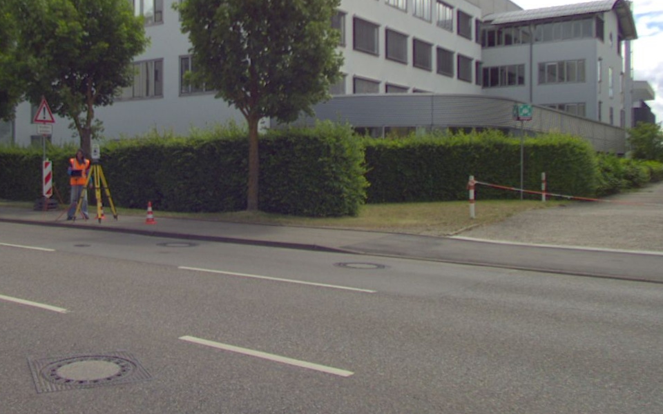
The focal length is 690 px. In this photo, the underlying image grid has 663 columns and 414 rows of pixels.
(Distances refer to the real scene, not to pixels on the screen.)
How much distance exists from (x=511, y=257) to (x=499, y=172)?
13.6 meters

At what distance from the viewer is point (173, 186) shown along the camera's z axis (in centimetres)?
2073

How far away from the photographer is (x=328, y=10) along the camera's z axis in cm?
1576

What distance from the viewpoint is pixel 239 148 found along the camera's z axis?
1882cm

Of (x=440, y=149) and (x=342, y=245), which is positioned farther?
(x=440, y=149)

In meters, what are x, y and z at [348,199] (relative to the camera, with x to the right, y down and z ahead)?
(0.37, -0.19, 17.61)

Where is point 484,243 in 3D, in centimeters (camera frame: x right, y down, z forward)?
(268, 62, 1338)

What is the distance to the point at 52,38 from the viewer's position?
65.9 ft

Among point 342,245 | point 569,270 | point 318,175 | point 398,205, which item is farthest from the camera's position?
point 398,205

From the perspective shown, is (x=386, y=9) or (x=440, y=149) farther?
(x=386, y=9)

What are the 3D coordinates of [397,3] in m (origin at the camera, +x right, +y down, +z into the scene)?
(4.67, -14.39, 51.22)

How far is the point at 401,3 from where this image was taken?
5071 centimetres

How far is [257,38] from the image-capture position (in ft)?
51.6

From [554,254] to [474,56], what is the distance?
54.0 meters

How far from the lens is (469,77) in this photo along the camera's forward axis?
63024mm

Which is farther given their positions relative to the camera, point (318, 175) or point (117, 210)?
point (117, 210)

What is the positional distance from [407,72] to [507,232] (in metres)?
36.8

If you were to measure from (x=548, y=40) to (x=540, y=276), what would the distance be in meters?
65.4

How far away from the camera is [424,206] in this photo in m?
22.5

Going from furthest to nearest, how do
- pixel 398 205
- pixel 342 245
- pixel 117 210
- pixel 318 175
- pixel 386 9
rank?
pixel 386 9 > pixel 398 205 > pixel 117 210 > pixel 318 175 > pixel 342 245

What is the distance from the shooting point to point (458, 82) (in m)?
60.0

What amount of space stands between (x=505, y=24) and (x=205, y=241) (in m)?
57.6

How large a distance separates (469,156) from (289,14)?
35.8 feet
